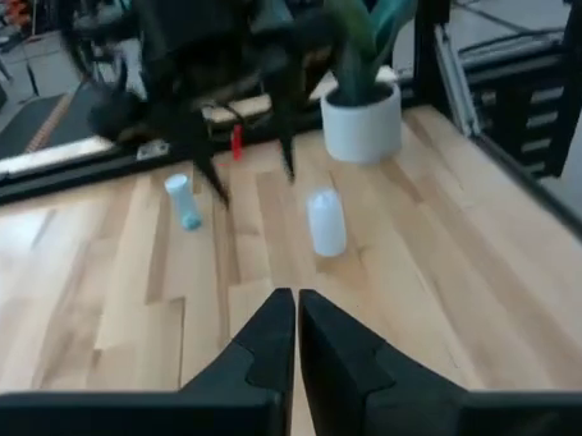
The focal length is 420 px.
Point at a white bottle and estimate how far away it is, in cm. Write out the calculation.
Pixel: (324, 209)
Opposite edges: (310, 225), (343, 220)
Apparent size = √((343 - 310)² + (225 - 220)²) = 33 px
Real size ≈ 3.1 cm
Distance from the camera = focal length · real size / apparent size = 420 · 3.1 / 33 = 39.5 cm
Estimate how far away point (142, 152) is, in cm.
63.4
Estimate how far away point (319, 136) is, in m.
0.59
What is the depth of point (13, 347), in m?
0.41
